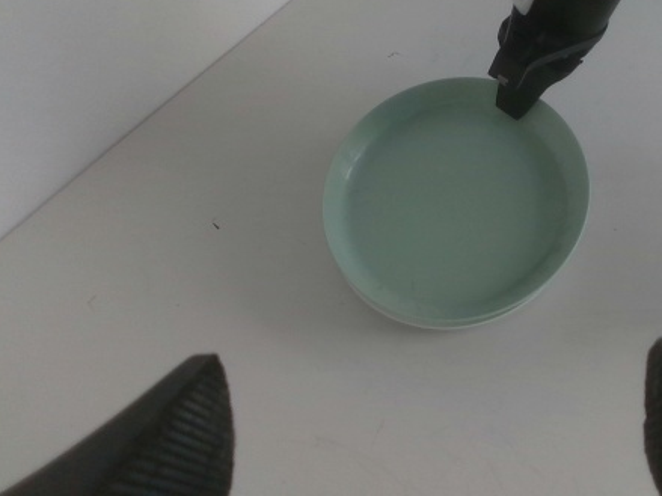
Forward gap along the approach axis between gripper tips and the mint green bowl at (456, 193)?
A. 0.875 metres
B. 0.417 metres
B
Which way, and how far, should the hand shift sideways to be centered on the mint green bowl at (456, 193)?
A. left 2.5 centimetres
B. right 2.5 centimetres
B
